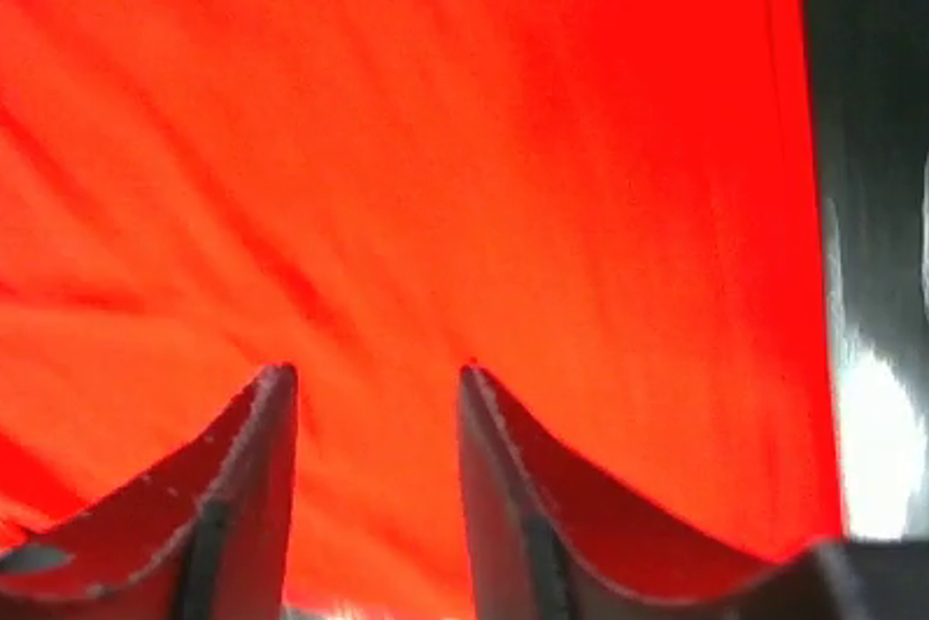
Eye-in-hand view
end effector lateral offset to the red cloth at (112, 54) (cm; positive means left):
9.2
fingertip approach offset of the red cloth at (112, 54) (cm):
17.8
